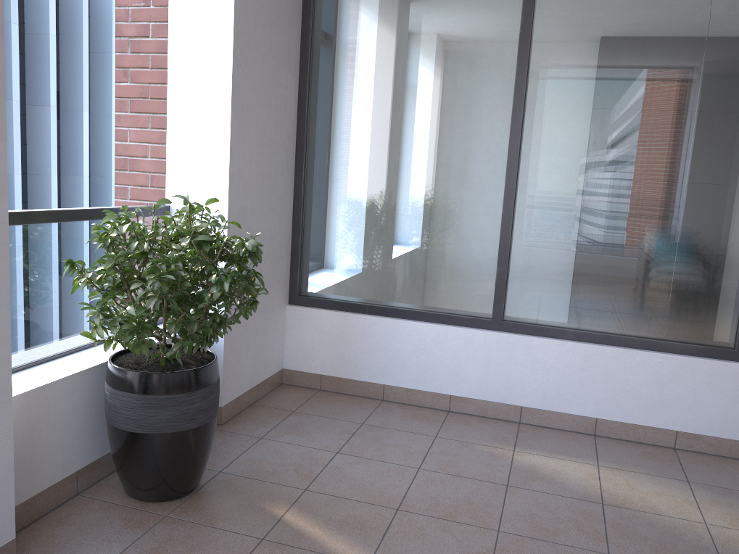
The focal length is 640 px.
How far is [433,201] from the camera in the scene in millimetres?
3652

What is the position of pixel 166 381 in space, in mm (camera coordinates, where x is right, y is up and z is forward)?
(-750, -387, 2375)

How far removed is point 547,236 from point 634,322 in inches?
25.5

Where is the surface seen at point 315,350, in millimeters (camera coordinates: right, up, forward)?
(-331, -448, 3916)

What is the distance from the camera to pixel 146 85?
125 inches

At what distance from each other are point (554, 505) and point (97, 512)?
5.98 ft

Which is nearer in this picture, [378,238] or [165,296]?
[165,296]

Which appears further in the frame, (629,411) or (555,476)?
(629,411)

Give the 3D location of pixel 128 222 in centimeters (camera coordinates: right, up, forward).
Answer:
(-93, 21, 249)

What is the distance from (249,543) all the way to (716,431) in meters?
2.45

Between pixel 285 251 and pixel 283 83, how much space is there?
0.97 meters

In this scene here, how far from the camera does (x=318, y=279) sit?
3.92 metres

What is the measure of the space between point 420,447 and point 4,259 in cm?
207

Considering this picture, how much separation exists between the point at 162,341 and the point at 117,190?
3.80 feet

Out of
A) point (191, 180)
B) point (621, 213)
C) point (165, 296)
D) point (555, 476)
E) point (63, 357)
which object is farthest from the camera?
point (621, 213)

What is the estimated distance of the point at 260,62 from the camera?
3.29 m

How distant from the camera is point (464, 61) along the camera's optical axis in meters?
3.50

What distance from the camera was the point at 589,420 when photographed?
350 cm

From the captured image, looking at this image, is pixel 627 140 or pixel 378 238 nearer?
pixel 627 140

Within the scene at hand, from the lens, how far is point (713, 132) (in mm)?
3202

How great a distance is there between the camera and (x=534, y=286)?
3549 millimetres

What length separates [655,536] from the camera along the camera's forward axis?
2.50 m

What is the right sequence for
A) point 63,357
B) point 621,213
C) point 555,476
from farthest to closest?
1. point 621,213
2. point 555,476
3. point 63,357
